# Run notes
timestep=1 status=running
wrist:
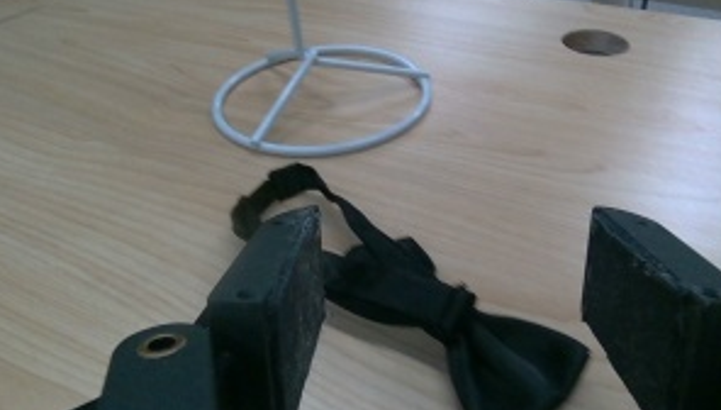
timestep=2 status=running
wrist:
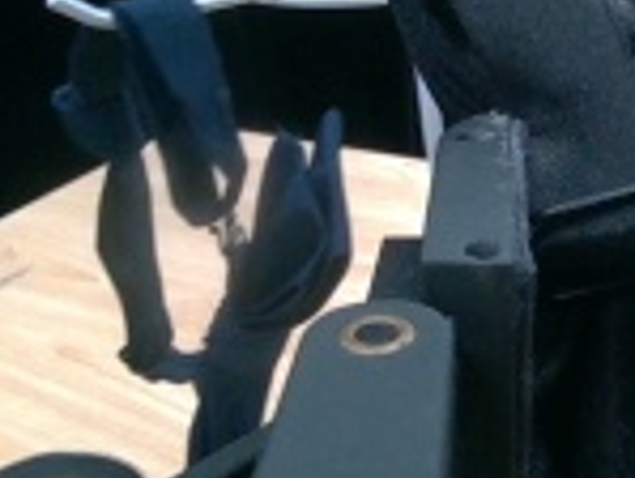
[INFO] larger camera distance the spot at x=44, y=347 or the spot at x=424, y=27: the spot at x=44, y=347
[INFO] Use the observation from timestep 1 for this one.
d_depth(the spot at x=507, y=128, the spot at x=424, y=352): 4 inches
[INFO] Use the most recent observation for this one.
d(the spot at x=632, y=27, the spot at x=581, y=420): 2 inches
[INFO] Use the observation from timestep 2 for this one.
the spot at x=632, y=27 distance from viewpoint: 4 inches
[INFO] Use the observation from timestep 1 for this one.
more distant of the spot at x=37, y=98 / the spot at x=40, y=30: the spot at x=40, y=30
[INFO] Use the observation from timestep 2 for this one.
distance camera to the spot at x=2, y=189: 49 inches
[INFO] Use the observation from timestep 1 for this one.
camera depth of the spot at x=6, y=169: 12 inches
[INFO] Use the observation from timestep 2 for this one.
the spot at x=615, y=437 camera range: 3 inches
